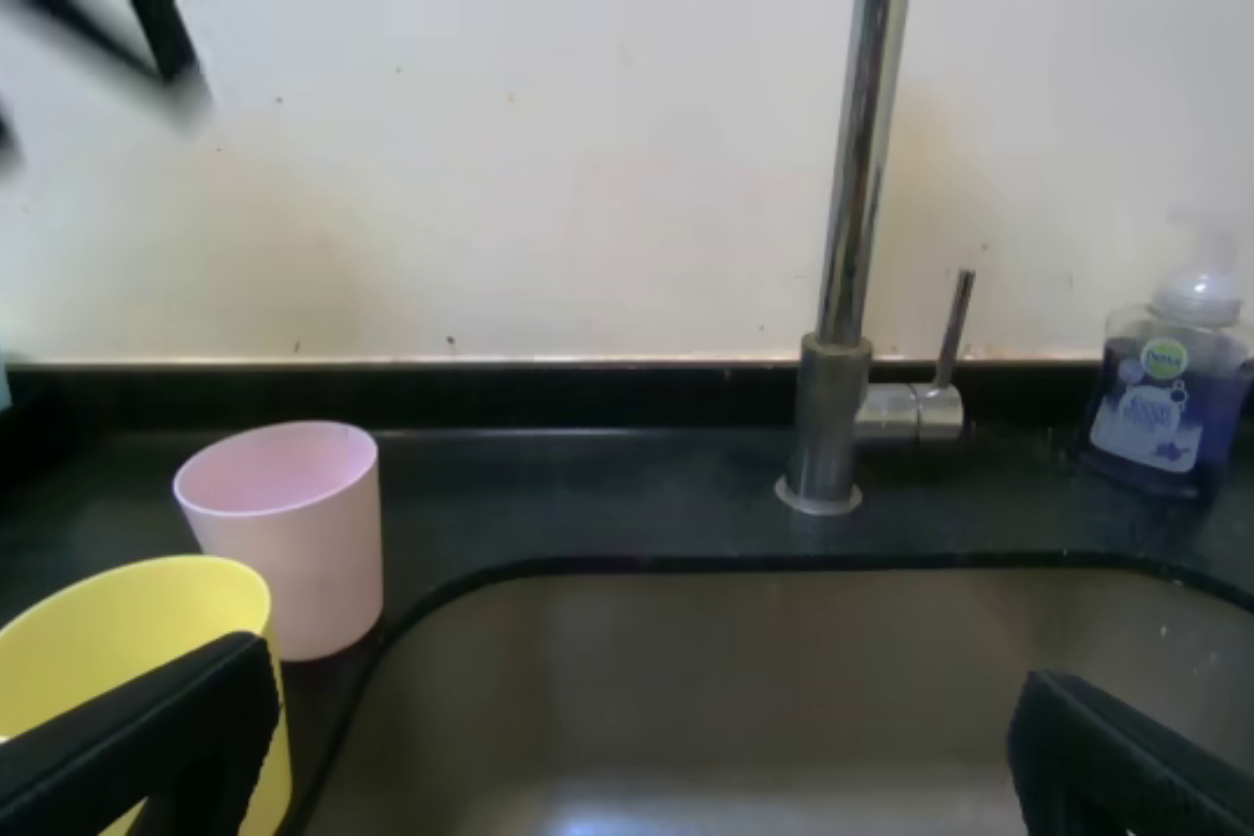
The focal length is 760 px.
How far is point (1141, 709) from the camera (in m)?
0.401
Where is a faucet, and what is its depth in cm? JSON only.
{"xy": [848, 409], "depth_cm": 40.2}
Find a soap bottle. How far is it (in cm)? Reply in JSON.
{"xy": [1185, 356], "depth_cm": 42.0}
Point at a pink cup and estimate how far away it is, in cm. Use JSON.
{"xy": [277, 488], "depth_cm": 32.8}
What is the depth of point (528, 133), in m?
0.441
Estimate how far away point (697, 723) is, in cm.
42.6
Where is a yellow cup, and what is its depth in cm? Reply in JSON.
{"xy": [147, 611], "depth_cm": 25.0}
